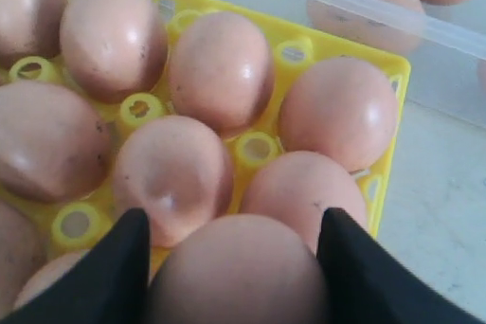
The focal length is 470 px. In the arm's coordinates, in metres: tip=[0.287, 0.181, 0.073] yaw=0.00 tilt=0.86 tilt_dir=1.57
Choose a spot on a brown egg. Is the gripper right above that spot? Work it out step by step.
Brown egg: pixel (235, 289)
Where the gripper would land: (236, 242)
Gap right in the image ≈ 0.000 m
Gap up in the image ≈ -0.015 m
Image right, in the arm's axes = (cos(yaw), sin(yaw)) = (cos(0.00), sin(0.00)) = (1.000, 0.000)
Image up, in the arm's axes = (-sin(yaw), cos(yaw)) = (0.000, 1.000)
Move = gap right × image right + gap up × image up = 0.000 × (1.000, 0.000) + (-0.015) × (0.000, 1.000) = (0.000, -0.015) m
Goal = tip + move = (0.287, 0.181) + (0.000, -0.015) = (0.287, 0.166) m
Distance to move = √(0.000² + (-0.015)²) = 0.015 m
Lined up (within 0.02 m)? 0.015 < 0.02, so yes
